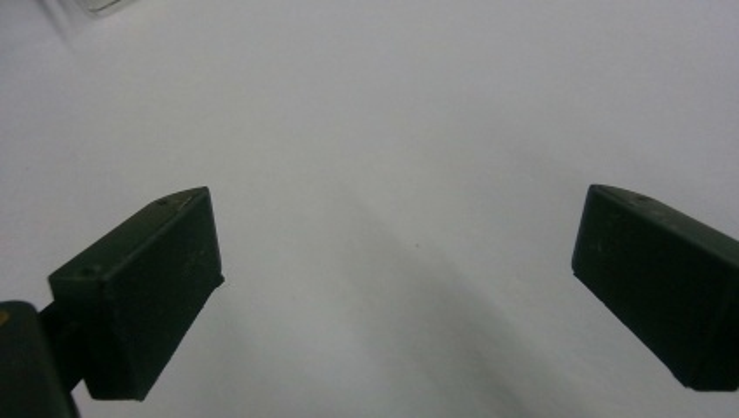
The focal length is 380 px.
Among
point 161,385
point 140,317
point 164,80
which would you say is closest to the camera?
point 140,317

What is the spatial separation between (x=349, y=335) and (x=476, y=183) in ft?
0.278

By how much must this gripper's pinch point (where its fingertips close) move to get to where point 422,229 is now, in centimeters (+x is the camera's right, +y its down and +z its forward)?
(1.4, 0.2, 4.8)

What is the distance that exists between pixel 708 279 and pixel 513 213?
0.098 meters

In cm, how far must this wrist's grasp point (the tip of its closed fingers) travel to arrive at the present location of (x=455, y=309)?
5.0

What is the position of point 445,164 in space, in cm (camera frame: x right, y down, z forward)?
(3.5, -2.0, 17.6)

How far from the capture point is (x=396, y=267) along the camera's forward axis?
0.154 metres

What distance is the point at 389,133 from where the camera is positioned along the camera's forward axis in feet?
0.618

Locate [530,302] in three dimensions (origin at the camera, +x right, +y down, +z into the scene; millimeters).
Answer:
(60, 35, 141)

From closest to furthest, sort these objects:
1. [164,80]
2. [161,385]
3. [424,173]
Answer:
1. [161,385]
2. [424,173]
3. [164,80]

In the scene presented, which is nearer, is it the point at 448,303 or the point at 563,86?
the point at 448,303

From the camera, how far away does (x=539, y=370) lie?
0.130m

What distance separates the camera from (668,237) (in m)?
0.069

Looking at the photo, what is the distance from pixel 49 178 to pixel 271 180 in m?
0.122

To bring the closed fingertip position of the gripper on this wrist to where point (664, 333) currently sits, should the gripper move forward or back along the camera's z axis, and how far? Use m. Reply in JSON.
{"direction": "back", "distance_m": 0.042}

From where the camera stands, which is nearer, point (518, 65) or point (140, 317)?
point (140, 317)

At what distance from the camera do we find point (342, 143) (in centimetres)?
18.8

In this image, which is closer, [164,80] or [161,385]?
[161,385]

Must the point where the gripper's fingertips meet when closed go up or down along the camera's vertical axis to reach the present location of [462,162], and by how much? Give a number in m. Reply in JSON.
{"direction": "up", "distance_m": 0.028}

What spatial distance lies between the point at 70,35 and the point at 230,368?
0.863 ft

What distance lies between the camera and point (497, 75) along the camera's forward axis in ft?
0.656

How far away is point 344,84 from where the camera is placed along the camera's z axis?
0.686 ft

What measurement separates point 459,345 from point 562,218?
68 mm

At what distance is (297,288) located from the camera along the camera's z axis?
154 mm

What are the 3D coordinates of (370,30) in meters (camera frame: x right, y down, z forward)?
(0.001, -0.108, 0.230)

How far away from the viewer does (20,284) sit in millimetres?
169

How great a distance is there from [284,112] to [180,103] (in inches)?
2.53
